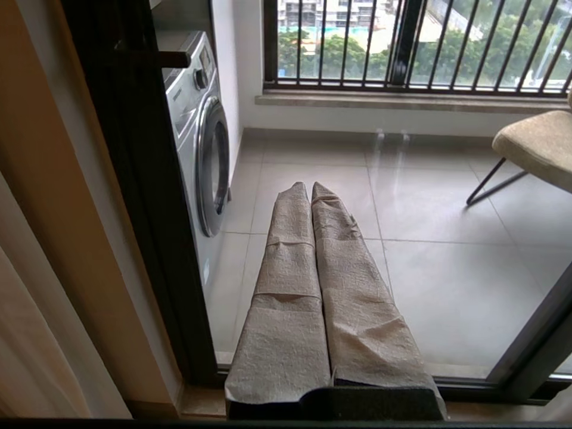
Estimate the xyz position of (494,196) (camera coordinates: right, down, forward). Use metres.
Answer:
(0.971, -0.082, 1.829)

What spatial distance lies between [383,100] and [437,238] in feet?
2.553

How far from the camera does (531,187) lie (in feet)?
6.139

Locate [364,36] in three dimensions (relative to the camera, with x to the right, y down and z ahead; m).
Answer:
(0.385, -0.875, 1.936)

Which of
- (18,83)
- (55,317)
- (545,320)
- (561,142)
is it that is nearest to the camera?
(18,83)

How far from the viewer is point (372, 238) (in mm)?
1639

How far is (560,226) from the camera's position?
1.708m

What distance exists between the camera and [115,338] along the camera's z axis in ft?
2.730

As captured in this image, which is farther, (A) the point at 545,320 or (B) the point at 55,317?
(A) the point at 545,320

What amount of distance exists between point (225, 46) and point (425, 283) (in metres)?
1.219

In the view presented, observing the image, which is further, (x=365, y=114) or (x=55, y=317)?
(x=365, y=114)

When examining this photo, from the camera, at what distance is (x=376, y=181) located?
188.3cm

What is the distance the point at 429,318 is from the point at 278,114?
1264 mm

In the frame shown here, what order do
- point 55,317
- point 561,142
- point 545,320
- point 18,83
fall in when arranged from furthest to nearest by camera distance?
point 561,142, point 545,320, point 55,317, point 18,83

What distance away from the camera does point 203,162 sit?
1.103 meters

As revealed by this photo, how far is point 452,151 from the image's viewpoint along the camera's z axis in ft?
6.755

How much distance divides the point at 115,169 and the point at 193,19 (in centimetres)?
81.1

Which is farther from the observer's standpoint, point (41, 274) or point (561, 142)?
point (561, 142)

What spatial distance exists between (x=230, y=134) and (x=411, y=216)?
874 mm

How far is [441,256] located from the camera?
1584 millimetres

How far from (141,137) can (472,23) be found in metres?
1.829

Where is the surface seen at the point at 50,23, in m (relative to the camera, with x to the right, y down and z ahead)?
(-0.295, -0.239, 0.480)

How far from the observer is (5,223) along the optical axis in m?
0.541
